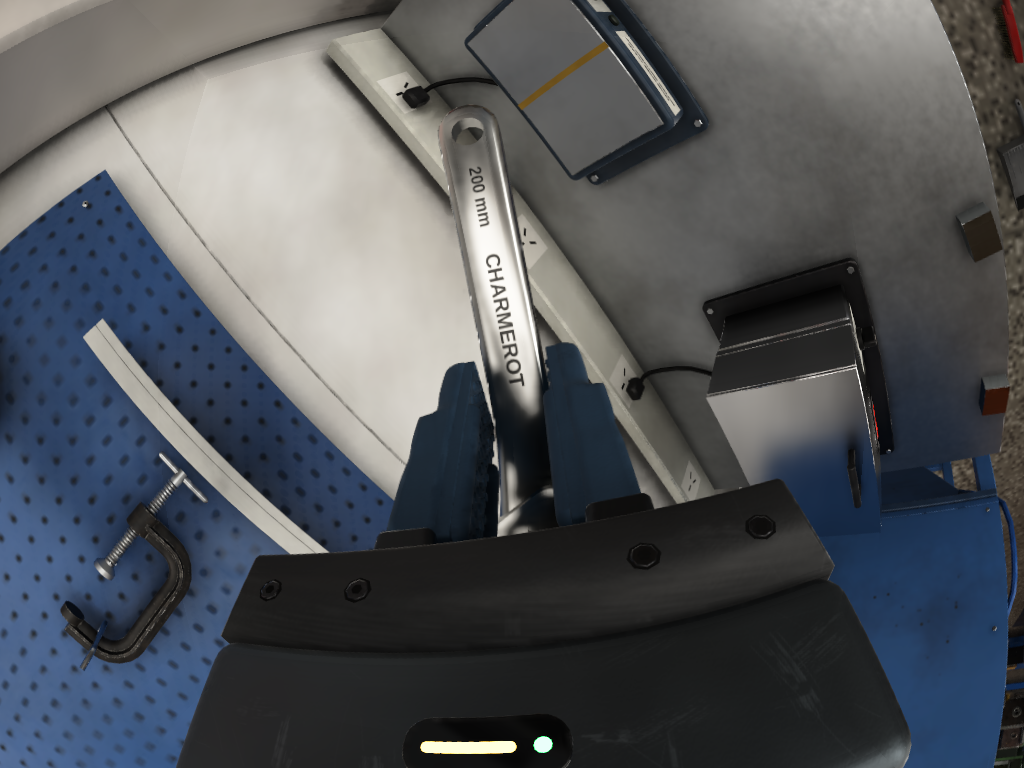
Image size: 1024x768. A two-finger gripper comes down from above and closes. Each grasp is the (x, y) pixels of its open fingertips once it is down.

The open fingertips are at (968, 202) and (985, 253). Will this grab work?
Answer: Yes

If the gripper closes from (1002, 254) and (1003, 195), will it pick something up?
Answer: No

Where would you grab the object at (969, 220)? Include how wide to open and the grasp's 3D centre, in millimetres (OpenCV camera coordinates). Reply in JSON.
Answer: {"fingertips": [[962, 253], [991, 202]], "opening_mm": 87, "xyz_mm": [602, -201, 332]}

